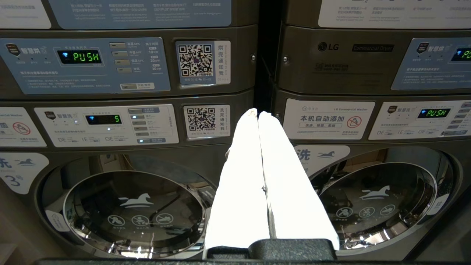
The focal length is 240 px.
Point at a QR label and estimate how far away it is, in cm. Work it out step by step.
Location: (206, 118)
Opposite edges: (186, 122), (230, 121)
Size in the image = sqrt((230 - 186)^2 + (122 - 121)^2) = 44 px
True size ≈ 10.0 cm
Distance from the camera = focal length * true size / size in the image = 240 * 10.0 / 44 = 54.5 cm
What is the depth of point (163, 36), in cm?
42.4
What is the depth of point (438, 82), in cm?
50.4
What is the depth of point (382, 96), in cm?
52.3
